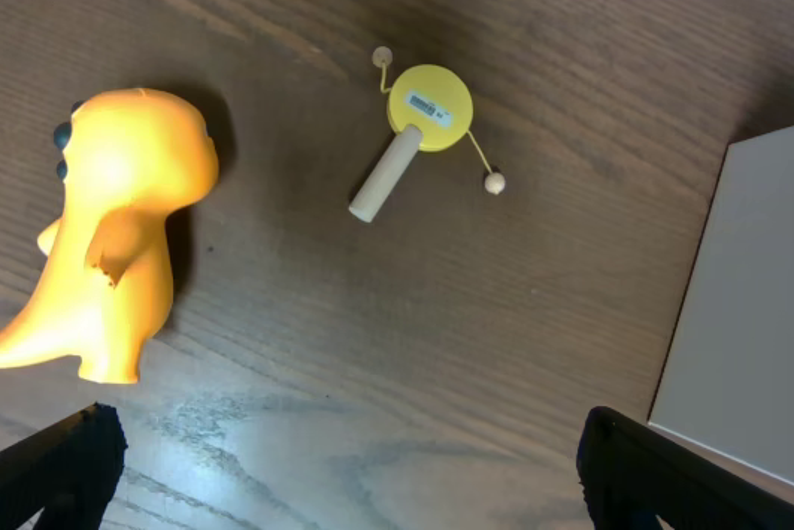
Q: L/R offset to the yellow dinosaur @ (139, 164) from the tips in inches? Format: JSON Use signs: + is right.
A: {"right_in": -4}
Q: How far back from the lens is the barcode label @ (418, 102) in inches? Format: JSON
A: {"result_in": 11}
Q: What direction, left or right, puts the gripper in line with the barcode label @ (418, 102)? Format: JSON
A: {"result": "right"}
Q: Along the gripper's pointing direction, how far is the fingertip plane from the yellow dinosaur in inches? Format: JSON
A: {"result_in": 6}
